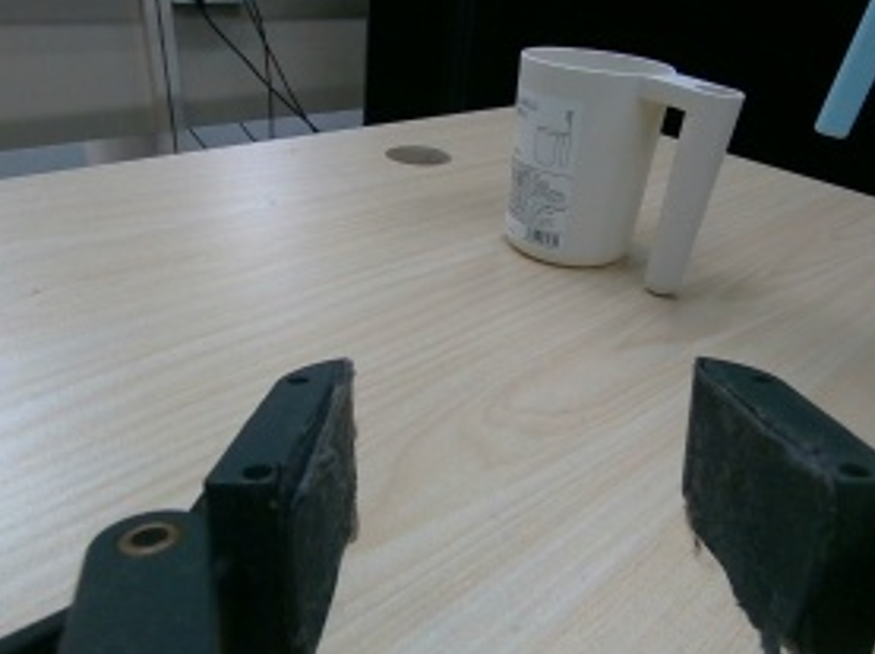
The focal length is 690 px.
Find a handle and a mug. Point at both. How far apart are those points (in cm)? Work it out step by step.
Handle: pixel (706, 99), depth: about 28.3 cm
Mug: pixel (598, 96), depth: about 30.4 cm
Offset across the image: about 4.2 cm
Depth offset = 30.4 - 28.3 = 2.1 cm
Total distance = sqrt(offset across the image^2 + depth offset^2) = sqrt(4.2^2 + 2.1^2) = 4.7 cm
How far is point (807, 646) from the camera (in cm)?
7.4
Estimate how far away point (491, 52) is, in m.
1.33
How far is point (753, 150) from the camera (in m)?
0.95
